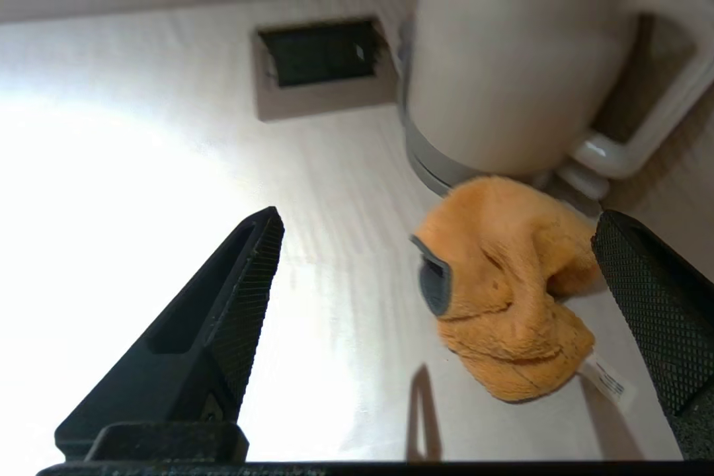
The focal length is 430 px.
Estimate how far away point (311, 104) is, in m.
0.398
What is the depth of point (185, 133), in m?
0.373
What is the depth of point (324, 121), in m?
0.388
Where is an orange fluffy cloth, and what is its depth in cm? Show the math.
Pixel: (501, 240)
Edges: (493, 177), (531, 397)
Span in pixels = √((531 − 493)² + (397 − 177)²) = 223 px
Physical span ≈ 14.6 cm
Depth = focal length × physical span ÷ span in pixels = 430 × 14.6 ÷ 223 = 28.2 cm
